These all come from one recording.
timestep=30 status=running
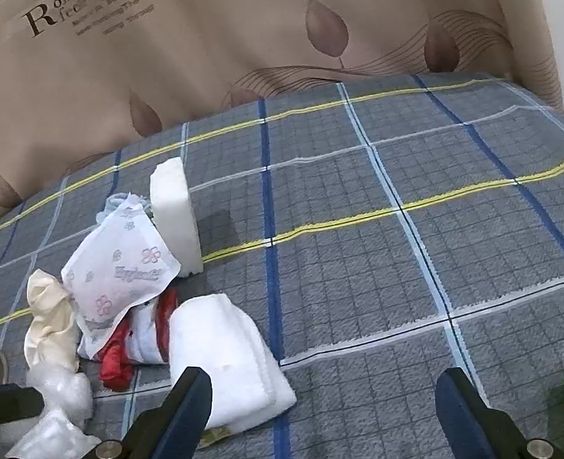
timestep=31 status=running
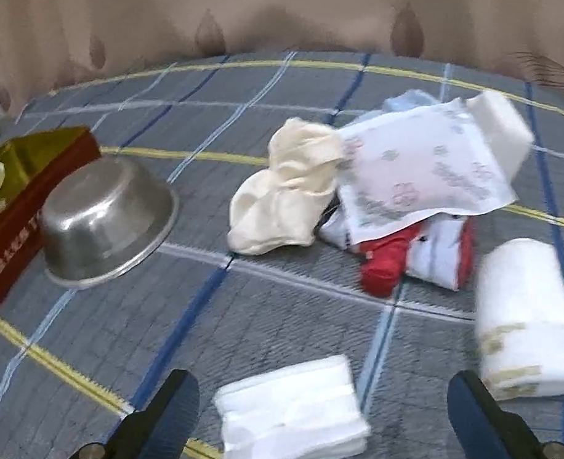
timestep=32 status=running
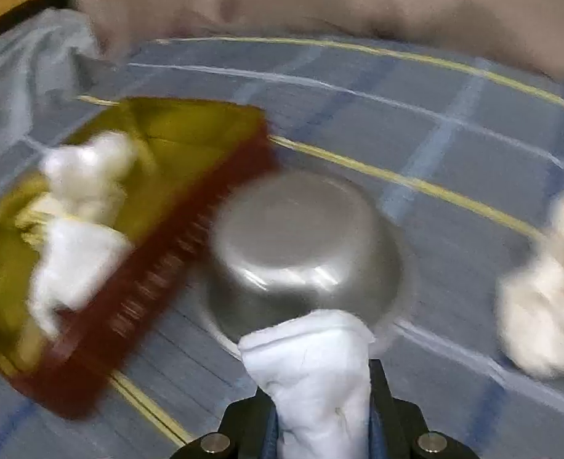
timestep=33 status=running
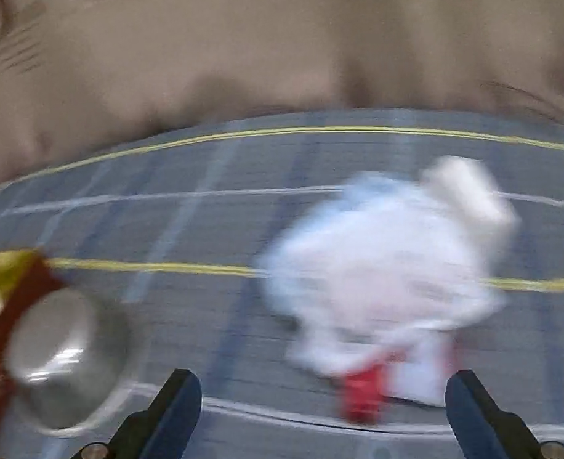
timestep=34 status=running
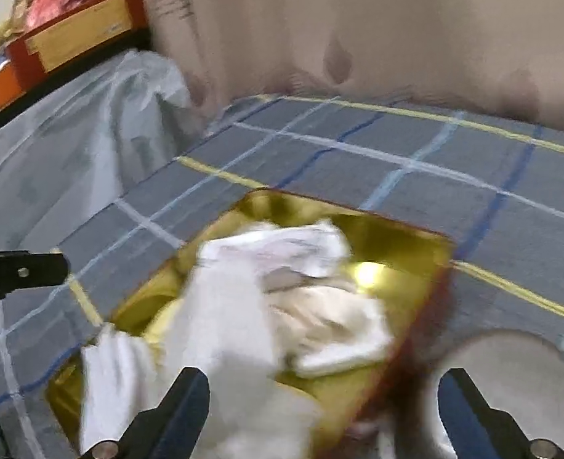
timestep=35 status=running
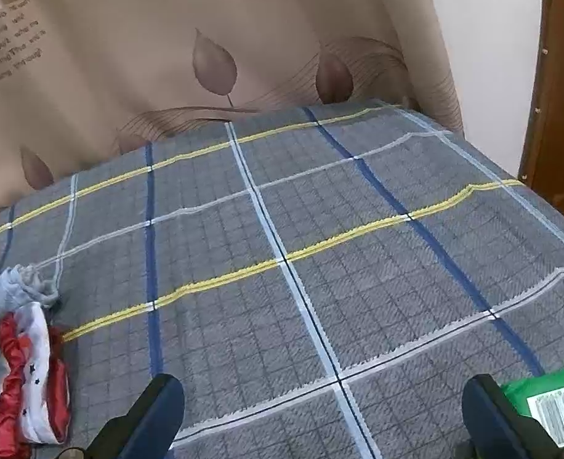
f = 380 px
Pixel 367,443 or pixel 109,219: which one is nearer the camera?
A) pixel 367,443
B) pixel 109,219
A
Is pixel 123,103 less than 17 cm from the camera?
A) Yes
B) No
B
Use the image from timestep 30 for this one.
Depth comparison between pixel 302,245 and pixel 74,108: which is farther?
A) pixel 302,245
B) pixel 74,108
B
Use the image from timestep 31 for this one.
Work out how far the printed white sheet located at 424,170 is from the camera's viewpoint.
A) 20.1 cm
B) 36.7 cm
A
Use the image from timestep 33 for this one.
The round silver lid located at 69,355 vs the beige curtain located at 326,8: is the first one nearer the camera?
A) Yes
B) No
A
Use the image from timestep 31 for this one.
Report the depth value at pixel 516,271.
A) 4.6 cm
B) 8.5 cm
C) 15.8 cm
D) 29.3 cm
C
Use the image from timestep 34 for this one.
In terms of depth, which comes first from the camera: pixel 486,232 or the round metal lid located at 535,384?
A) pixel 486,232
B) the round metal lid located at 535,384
B
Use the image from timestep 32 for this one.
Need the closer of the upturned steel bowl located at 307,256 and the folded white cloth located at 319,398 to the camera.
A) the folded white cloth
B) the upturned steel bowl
A
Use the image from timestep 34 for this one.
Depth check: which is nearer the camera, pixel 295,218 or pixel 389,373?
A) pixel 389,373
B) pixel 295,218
A
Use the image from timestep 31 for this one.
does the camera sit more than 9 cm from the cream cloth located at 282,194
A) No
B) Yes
B
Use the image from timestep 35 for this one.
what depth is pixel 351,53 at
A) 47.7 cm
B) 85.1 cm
A
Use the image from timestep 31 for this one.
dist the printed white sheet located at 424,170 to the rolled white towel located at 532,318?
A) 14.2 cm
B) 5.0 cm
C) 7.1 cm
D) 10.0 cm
D
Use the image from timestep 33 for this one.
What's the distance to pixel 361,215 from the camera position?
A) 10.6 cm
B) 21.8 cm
B
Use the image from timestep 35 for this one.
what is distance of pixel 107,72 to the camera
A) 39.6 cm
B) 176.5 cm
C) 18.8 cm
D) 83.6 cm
A
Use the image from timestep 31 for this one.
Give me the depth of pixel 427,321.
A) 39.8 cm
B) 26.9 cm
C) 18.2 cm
C
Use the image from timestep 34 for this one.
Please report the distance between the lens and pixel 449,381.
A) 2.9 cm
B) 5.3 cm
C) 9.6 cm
C
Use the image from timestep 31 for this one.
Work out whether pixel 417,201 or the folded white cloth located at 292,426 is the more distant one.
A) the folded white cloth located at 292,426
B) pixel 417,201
B
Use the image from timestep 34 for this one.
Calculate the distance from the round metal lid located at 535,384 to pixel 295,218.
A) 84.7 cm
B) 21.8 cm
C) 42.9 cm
B
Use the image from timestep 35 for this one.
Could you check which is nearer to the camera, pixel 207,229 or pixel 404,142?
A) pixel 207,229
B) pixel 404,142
A
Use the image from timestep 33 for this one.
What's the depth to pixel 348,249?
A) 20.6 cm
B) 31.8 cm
A
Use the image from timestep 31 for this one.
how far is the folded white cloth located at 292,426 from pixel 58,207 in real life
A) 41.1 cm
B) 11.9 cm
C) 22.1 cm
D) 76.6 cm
C
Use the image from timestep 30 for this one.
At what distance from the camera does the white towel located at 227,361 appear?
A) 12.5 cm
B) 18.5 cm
B
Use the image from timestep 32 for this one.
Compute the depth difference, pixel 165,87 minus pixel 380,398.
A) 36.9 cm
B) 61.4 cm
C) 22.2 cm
A
